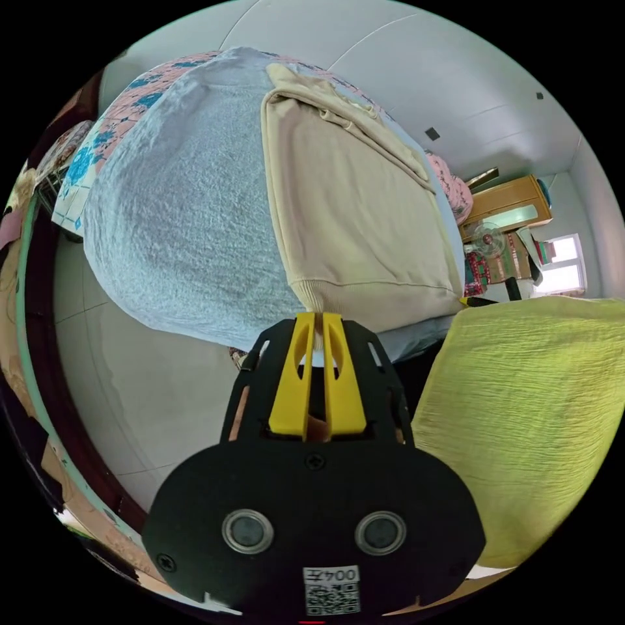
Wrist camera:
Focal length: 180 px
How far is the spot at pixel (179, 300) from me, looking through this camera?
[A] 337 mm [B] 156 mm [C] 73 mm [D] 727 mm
B

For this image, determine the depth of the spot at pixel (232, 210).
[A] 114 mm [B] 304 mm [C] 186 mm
C

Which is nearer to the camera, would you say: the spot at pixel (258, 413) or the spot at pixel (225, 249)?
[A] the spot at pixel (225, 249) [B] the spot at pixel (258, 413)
B

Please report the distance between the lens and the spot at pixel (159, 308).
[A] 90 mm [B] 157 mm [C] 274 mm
B

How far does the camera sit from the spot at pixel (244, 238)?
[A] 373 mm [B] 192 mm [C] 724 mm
B

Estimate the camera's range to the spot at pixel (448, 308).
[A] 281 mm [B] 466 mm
B

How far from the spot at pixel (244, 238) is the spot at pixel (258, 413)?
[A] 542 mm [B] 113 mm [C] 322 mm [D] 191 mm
D

